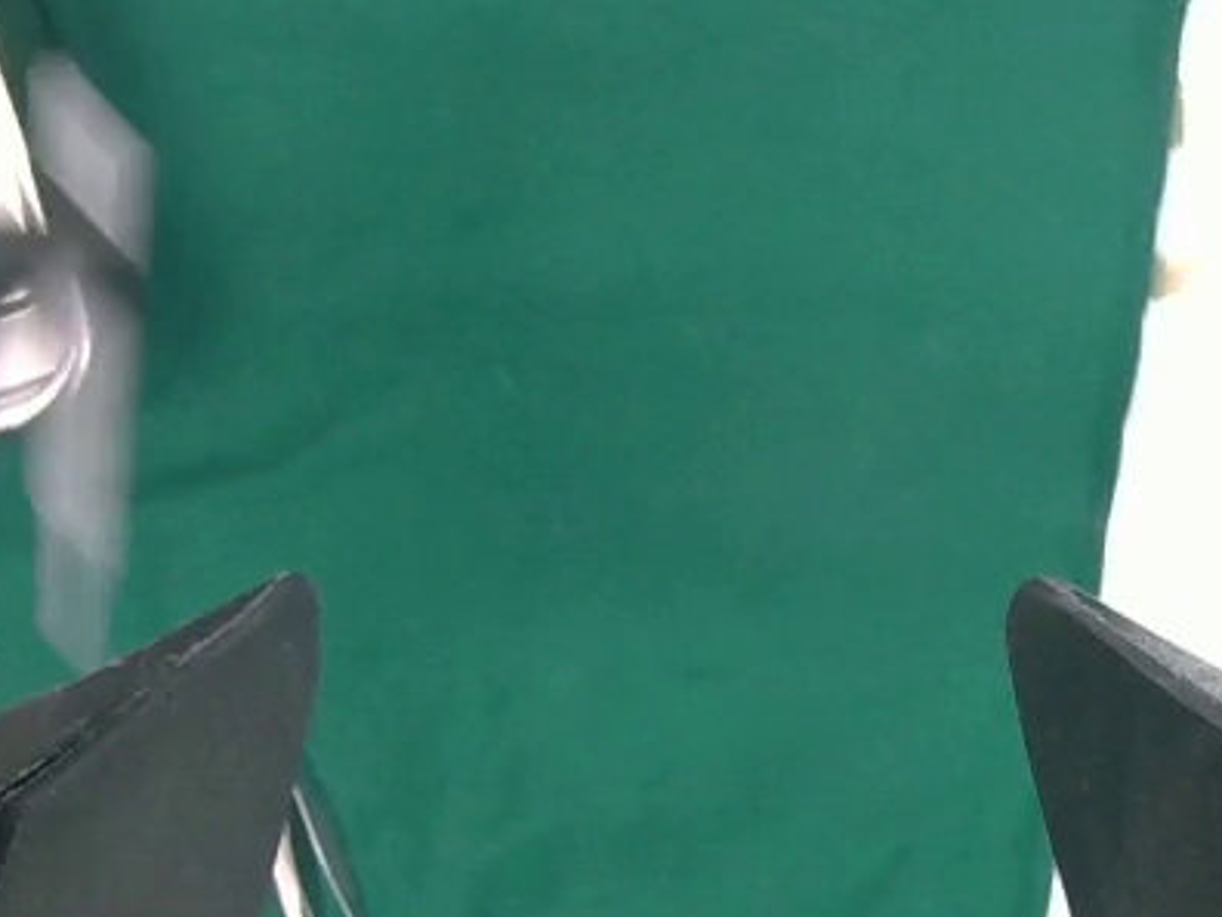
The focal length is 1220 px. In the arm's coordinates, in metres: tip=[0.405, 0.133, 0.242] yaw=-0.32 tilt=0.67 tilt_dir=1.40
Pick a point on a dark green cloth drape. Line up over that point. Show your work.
Dark green cloth drape: at (652, 91)
Where the gripper would land: (759, 366)
Error right in the image ≈ -0.031 m
Error up in the image ≈ 0.081 m
Image right, in the arm's axes = (cos(yaw), sin(yaw)) = (cos(-0.32), sin(-0.32)) = (0.949, -0.315)
Image up, in the arm's axes = (-sin(yaw), cos(yaw)) = (0.315, 0.949)
Move = error right × image right + error up × image up = -0.031 × (0.949, -0.315) + 0.081 × (0.315, 0.949) = (-0.004, 0.087) m
Target = tip + move = (0.405, 0.133) + (-0.004, 0.087) = (0.401, 0.220) m
Length of the move = √((-0.004)² + 0.087²) = 0.087 m
Lined up already (within 0.02 m)? 0.087 ≥ 0.02, so no
